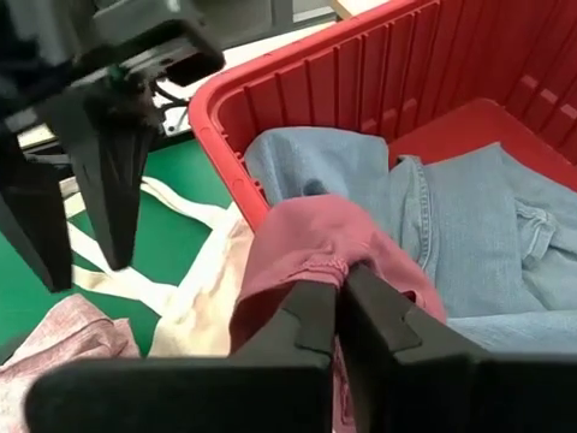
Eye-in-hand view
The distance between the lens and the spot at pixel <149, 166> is 57.6 centimetres.
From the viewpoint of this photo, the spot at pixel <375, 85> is 46.7 centimetres away.
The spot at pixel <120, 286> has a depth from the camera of 47.2 centimetres.
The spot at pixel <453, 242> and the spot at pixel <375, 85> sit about 20.3 centimetres from each other.
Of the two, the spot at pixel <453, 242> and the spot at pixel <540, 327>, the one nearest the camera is the spot at pixel <540, 327>.
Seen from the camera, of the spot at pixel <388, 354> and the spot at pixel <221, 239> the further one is the spot at pixel <221, 239>.
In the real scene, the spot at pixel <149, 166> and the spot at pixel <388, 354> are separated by 56.8 centimetres, point to point.
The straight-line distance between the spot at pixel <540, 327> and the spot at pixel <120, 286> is 44.3 centimetres.
